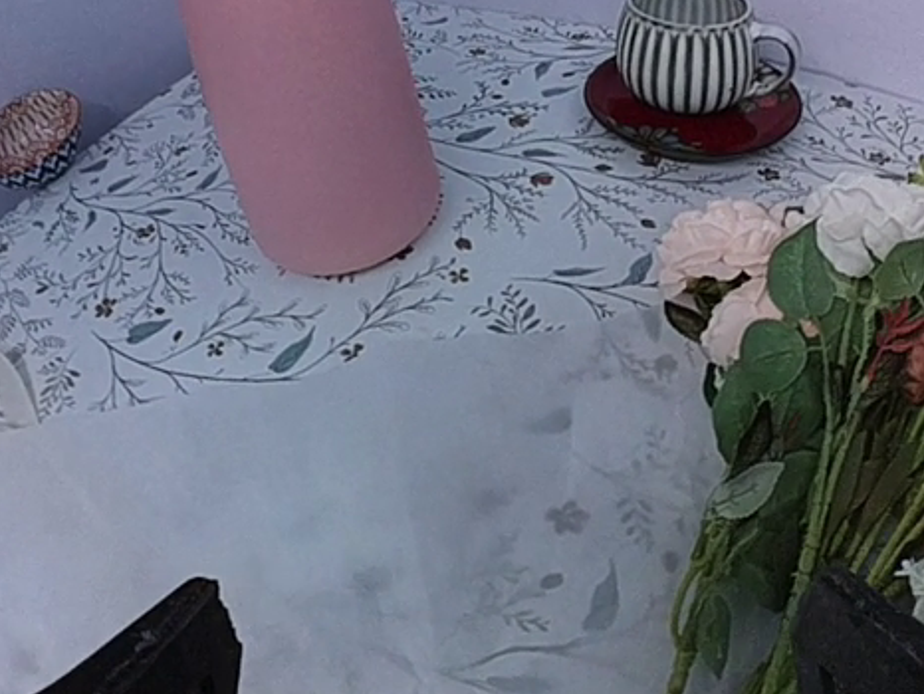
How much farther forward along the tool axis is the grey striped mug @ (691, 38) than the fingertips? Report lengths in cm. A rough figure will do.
I'd say 37cm.
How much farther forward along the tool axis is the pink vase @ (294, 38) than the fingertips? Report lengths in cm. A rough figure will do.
I'd say 24cm.
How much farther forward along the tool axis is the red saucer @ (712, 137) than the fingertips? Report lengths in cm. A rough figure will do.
I'd say 37cm.
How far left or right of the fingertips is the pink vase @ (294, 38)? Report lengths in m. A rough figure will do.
From here, 0.10m to the left.
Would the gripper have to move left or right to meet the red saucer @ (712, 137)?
I'm going with right.
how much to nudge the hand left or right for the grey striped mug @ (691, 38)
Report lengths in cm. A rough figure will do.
Something like 12cm to the right.
